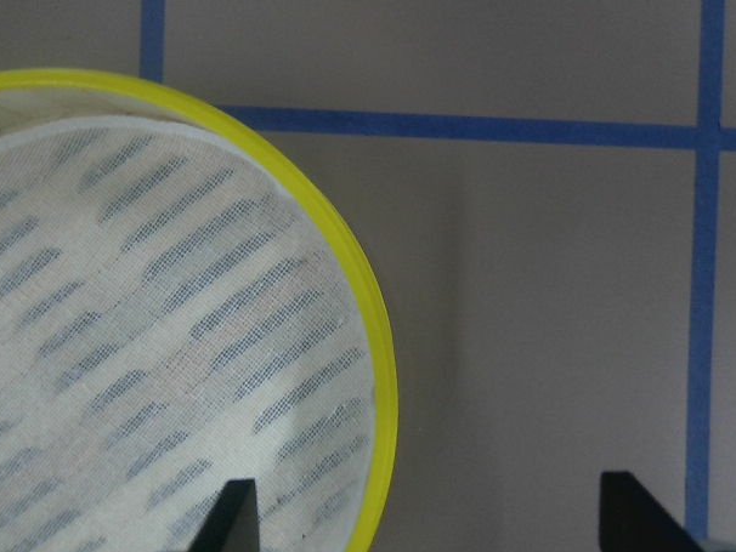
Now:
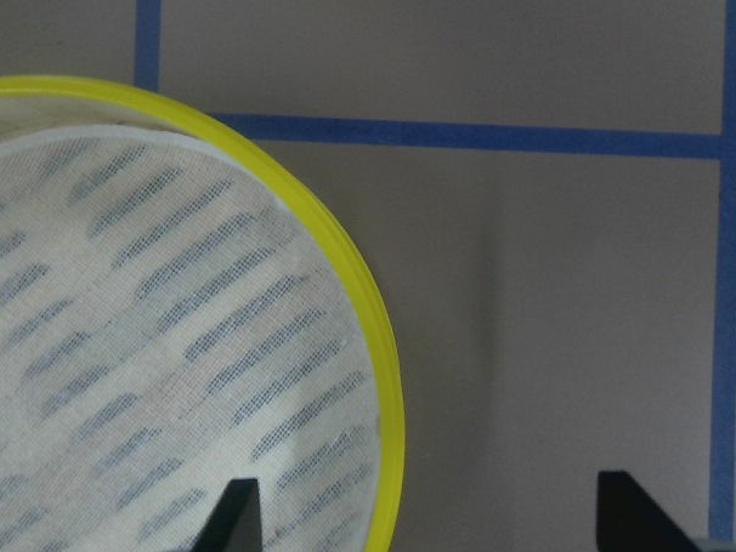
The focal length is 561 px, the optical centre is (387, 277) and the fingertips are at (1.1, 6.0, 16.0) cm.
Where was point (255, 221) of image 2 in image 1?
[256, 207]
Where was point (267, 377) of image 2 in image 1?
[269, 354]
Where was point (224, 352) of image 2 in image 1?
[227, 330]
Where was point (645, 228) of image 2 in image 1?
[625, 215]
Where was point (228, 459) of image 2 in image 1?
[232, 431]
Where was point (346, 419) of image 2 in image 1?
[343, 392]
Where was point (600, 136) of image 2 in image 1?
[581, 127]
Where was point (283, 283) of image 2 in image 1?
[283, 265]
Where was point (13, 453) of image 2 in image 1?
[28, 426]
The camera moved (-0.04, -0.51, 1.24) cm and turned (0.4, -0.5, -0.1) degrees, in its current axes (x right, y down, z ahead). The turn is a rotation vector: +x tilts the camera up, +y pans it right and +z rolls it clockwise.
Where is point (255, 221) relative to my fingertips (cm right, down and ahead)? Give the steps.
Match in image 1: (256, 207)
Lens distortion: small
Corrected for the turn = (256, 207) rotated by (-0.4, 0.5, 0.1) degrees = (261, 211)
Disparity in y = 211 - 221 = -10 px
Pixels from centre = 211 - 277 = -66 px
Depth = (focal length · move down - pixels from centre · move ahead) / disparity = (561 · (-0.51) - (-66) · 1.24) / (-10) = (-286.11 - (-81.84)) / (-10) = -204.27 / (-10) = 20.4 cm
Right of the camera = (x - centre x) · depth / focal length = (255 - 387) · 20.4 / 561 = -4.8 cm
Down from the camera = (y - centre y) · depth / focal length = (221 - 277) · 20.4 / 561 = -2.0 cm
From the fingertips = (right, down, depth) - fingertips = (-4.8, -2.0, 20.4) - (1.1, 6.0, 16.0) = (-5.9, -8.0, 4.4) cm
If I closed now, would that point be between the fingertips? no
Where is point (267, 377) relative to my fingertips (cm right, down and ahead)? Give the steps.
Match in image 1: (269, 354)
Lens distortion: small
Corrected for the turn = (269, 354) rotated by (-0.4, 0.5, 0.1) degrees = (274, 358)
Disparity in y = 358 - 377 = -19 px
Pixels from centre = 358 - 277 = 81 px
Depth = (focal length · move down - pixels from centre · move ahead) / disparity = (561 · (-0.51) - 81 · 1.24) / (-19) = (-286.11 - 100.44) / (-19) = -386.55 / (-19) = 20.3 cm
Right of the camera = (x - centre x) · depth / focal length = (267 - 387) · 20.3 / 561 = -4.3 cm
Down from the camera = (y - centre y) · depth / focal length = (377 - 277) · 20.3 / 561 = 3.6 cm
From the fingertips = (right, down, depth) - fingertips = (-4.3, 3.6, 20.3) - (1.1, 6.0, 16.0) = (-5.4, -2.4, 4.3) cm
If I closed now, would that point be between the fingertips? no
